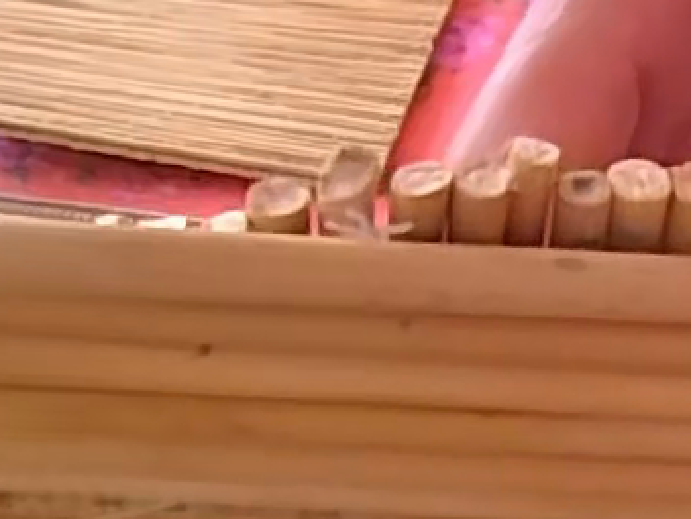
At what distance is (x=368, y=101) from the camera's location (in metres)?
1.112

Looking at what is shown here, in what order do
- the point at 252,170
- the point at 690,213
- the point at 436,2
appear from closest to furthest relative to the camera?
the point at 690,213 → the point at 252,170 → the point at 436,2

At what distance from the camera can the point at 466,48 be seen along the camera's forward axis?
3.834 ft

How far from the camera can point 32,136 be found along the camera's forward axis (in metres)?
1.135

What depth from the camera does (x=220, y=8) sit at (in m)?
1.232

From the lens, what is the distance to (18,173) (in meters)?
1.179

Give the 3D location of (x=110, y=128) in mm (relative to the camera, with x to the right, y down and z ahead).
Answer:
(-196, -110, 1117)

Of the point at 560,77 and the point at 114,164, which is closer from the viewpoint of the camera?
the point at 560,77

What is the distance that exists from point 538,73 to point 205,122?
957 millimetres

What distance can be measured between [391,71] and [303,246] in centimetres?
101.4

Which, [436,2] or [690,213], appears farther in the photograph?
[436,2]

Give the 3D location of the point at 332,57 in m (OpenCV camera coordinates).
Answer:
(-0.009, -0.182, 1.164)

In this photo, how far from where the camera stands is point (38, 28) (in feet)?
4.032

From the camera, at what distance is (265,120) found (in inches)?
43.53

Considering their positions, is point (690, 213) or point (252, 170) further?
point (252, 170)

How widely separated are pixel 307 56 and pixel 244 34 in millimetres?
70

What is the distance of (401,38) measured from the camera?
1178 mm

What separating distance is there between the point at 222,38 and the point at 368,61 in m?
0.141

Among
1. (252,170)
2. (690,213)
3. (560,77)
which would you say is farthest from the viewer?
(252,170)

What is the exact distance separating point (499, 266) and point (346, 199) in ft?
0.063

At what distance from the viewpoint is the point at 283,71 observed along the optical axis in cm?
115.2

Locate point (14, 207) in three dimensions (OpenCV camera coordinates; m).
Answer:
(-0.288, -0.045, 1.168)

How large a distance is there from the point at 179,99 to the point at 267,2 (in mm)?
157
